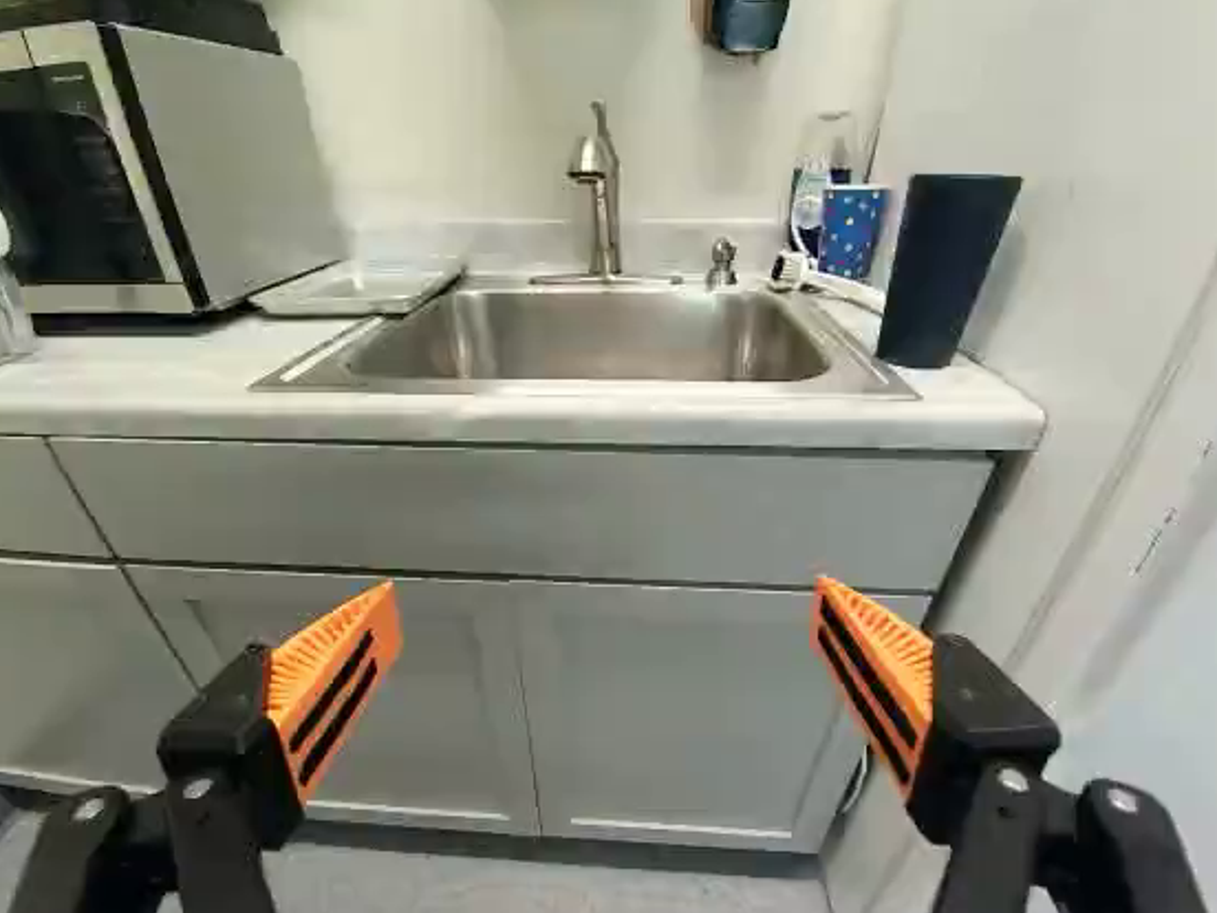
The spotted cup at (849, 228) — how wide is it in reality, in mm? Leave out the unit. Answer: 80
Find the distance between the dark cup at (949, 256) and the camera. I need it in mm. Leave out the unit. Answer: 467
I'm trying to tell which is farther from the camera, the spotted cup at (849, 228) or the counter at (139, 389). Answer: spotted cup
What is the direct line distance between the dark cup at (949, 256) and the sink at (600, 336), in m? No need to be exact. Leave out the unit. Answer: 0.52
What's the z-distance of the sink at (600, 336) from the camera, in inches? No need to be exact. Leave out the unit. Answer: 35
